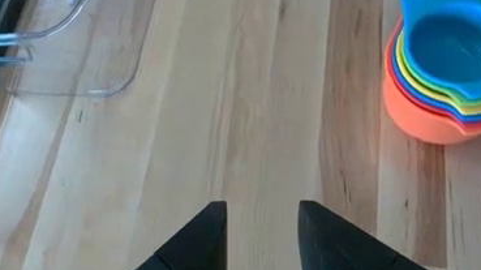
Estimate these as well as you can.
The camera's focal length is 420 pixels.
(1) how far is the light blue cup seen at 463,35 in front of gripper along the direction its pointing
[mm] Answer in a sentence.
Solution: The fingertips would come level with the light blue cup seen at 463,35 after a forward move of 181 millimeters.
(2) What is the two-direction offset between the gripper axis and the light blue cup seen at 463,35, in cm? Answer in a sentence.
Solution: Aligning the claw with the light blue cup seen at 463,35 in the gripper's own frame takes 13.9 centimeters to the right and 3.2 centimeters up.
